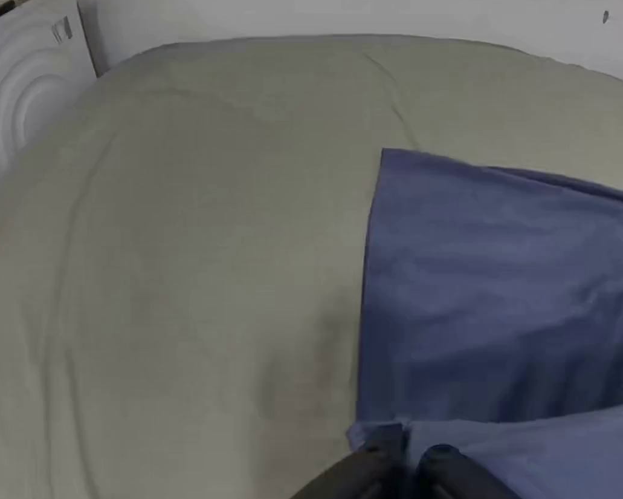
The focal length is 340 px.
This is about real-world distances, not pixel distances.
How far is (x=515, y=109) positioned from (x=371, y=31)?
1.895 ft

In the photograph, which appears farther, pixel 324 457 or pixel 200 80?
pixel 200 80

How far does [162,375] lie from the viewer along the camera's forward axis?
0.233 metres

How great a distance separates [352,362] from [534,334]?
0.128 metres

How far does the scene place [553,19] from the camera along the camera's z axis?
2.190 feet

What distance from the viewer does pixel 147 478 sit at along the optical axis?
0.615 feet

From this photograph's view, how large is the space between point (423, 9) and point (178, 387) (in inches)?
39.13

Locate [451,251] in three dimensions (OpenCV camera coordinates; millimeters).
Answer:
(109, 0, 254)

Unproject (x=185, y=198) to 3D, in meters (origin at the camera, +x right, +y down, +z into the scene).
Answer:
(-0.136, -0.055, 0.358)

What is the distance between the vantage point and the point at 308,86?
1.711ft

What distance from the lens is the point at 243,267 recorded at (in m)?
0.285

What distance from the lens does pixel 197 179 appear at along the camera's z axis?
0.378 meters

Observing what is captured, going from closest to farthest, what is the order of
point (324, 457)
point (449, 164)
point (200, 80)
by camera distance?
point (324, 457), point (449, 164), point (200, 80)

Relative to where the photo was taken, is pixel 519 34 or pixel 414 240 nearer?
pixel 414 240

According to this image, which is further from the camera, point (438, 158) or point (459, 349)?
point (438, 158)

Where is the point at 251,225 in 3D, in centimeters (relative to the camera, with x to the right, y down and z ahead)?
(-5.5, -2.2, 31.5)

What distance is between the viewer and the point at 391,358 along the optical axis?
0.690 ft

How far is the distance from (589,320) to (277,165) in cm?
33.3

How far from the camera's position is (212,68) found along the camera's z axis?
655 mm

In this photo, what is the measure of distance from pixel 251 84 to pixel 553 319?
562mm

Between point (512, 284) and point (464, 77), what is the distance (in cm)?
48.4

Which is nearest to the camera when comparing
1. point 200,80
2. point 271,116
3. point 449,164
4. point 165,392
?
point 165,392

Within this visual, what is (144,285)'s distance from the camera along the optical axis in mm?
291
